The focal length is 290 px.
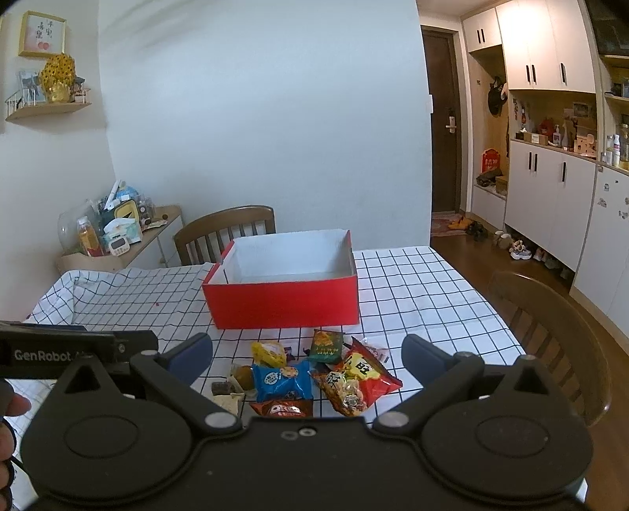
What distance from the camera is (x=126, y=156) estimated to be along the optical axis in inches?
48.30

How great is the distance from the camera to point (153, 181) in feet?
4.285

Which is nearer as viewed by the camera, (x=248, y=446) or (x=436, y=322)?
(x=248, y=446)

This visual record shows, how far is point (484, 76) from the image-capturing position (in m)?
2.188

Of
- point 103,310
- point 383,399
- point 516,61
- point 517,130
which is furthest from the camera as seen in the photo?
point 517,130

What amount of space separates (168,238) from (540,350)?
55.08 inches

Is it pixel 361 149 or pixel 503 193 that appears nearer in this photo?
pixel 361 149

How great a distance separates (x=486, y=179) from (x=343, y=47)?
229.2cm

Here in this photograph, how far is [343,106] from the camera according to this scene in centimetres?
118.9

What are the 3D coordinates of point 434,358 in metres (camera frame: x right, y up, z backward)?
(0.047, -0.034, -0.098)

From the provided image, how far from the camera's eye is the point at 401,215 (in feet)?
4.751

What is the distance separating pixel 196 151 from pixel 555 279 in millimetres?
2662

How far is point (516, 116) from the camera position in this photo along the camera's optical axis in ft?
6.023

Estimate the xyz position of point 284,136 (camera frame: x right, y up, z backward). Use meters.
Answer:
(-0.106, 0.603, -1.249)

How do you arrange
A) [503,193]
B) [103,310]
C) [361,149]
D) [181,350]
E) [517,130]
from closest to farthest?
1. [181,350]
2. [103,310]
3. [361,149]
4. [517,130]
5. [503,193]

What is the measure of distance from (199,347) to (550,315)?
2.209 feet

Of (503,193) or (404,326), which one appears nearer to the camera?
(404,326)

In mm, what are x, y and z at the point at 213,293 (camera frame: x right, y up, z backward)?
(-171, -46, -512)

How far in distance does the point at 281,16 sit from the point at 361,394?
146.3 centimetres

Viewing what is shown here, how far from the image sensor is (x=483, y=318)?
0.490 metres

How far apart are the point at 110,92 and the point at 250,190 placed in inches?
37.93

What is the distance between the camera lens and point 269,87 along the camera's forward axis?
113.7 centimetres

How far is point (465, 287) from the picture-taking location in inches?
23.22
